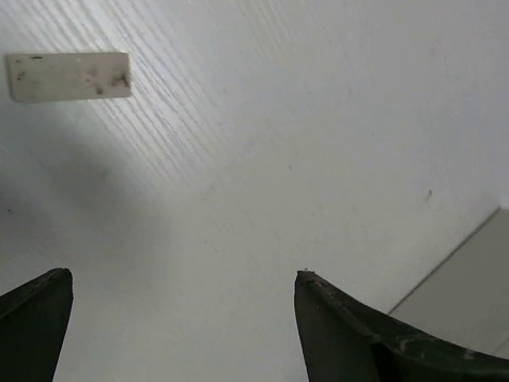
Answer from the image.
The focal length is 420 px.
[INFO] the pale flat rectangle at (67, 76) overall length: 5.8 centimeters
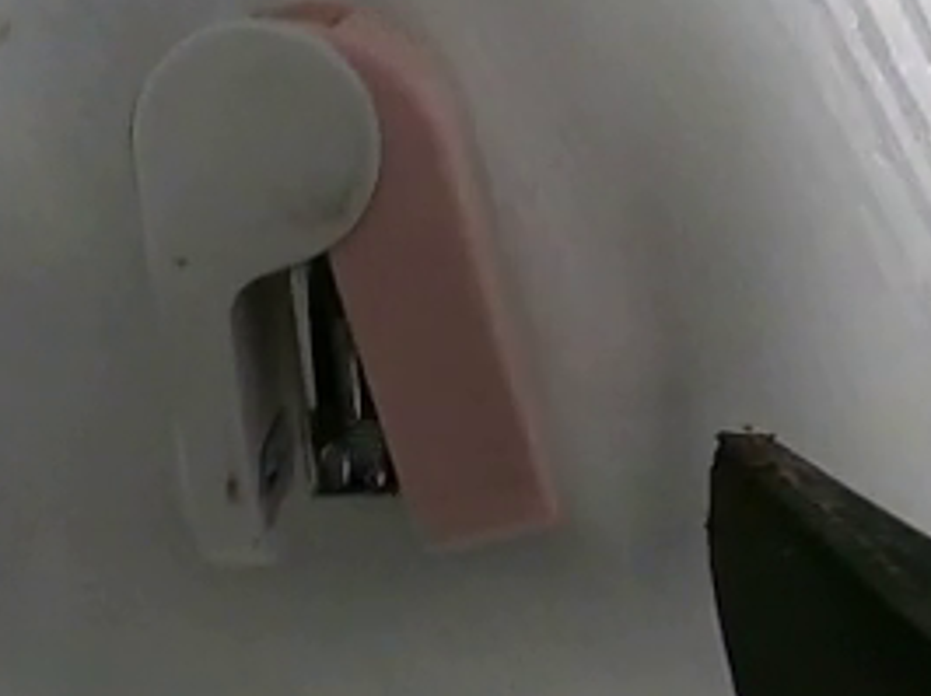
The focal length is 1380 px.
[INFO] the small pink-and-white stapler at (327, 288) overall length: 5.6 centimeters
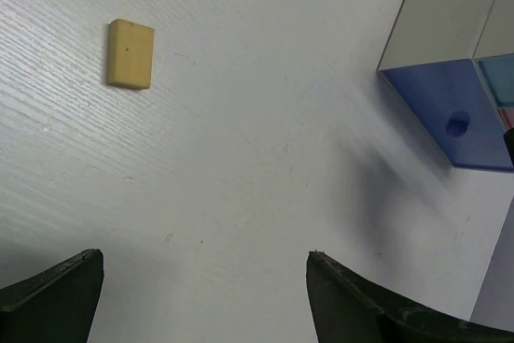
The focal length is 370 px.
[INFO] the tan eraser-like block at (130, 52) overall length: 3.4 centimeters
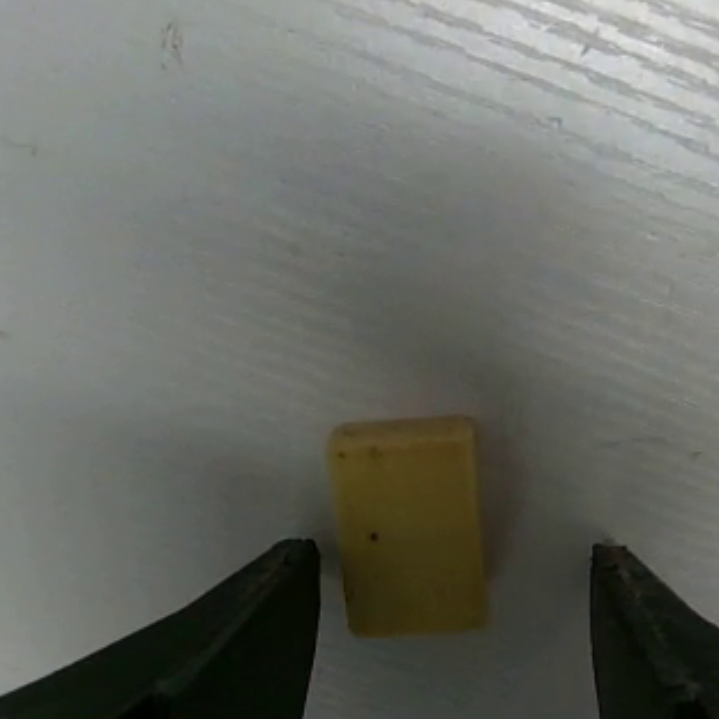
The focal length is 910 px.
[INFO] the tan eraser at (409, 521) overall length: 3.4 centimeters
